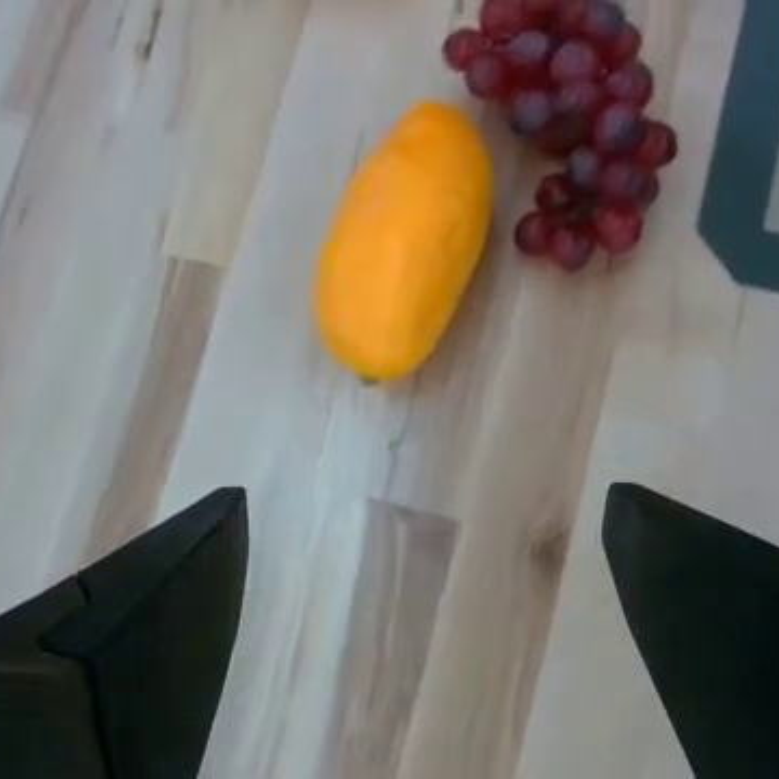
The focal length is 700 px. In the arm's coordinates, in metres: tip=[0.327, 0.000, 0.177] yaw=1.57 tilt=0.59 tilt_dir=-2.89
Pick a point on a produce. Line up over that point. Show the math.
Produce: pixel (550, 63)
Where the gripper would land: (463, 540)
Offset right in the picture: about 0.042 m
Offset up in the picture: about 0.183 m
Picture right, in the arm's axes = (cos(yaw), sin(yaw)) = (cos(1.57), sin(1.57)) = (0.001, 1.000)
Picture up, in the arm's axes = (-sin(yaw), cos(yaw)) = (-1.000, 0.001)
Move = offset right * picture right + offset up * picture up = 0.042 * (0.001, 1.000) + 0.183 * (-1.000, 0.001) = (-0.183, 0.042) m
Target = tip + move = (0.327, 0.000) + (-0.183, 0.042) = (0.144, 0.042) m
Length of the move = sqrt((-0.183)^2 + 0.042^2) = 0.188 m
Already lined up (within 0.02 m)? 0.188 >= 0.02, so no
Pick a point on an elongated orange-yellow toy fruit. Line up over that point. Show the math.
Elongated orange-yellow toy fruit: pixel (410, 228)
Where the gripper would land: (463, 540)
Offset right in the picture: about -0.014 m
Offset up in the picture: about 0.116 m
Picture right, in the arm's axes = (cos(yaw), sin(yaw)) = (cos(1.57), sin(1.57)) = (0.001, 1.000)
Picture up, in the arm's axes = (-sin(yaw), cos(yaw)) = (-1.000, 0.001)
Move = offset right * picture right + offset up * picture up = -0.014 * (0.001, 1.000) + 0.116 * (-1.000, 0.001) = (-0.116, -0.014) m
Target = tip + move = (0.327, 0.000) + (-0.116, -0.014) = (0.211, -0.014) m
Length of the move = sqrt((-0.116)^2 + (-0.014)^2) = 0.117 m
Already lined up (within 0.02 m)? 0.117 >= 0.02, so no
